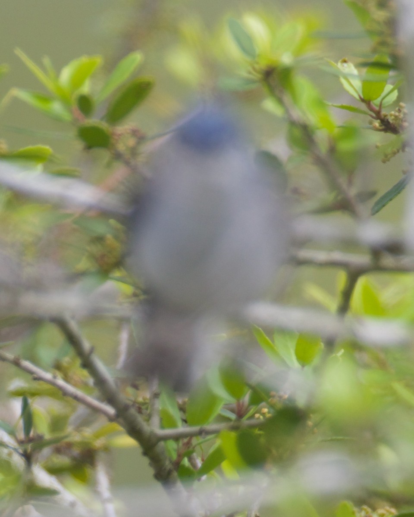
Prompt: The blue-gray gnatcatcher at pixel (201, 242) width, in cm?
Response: About 4.7 centimetres.

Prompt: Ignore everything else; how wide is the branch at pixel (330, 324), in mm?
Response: About 7 millimetres.

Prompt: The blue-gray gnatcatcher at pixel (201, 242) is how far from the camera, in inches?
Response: About 10.5 inches.

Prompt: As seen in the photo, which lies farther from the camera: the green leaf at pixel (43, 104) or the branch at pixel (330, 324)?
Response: The green leaf.

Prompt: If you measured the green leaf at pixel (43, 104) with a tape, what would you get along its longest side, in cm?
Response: About 2.2 centimetres.

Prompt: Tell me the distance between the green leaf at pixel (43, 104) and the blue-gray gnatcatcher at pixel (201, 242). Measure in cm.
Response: About 8.4 centimetres.

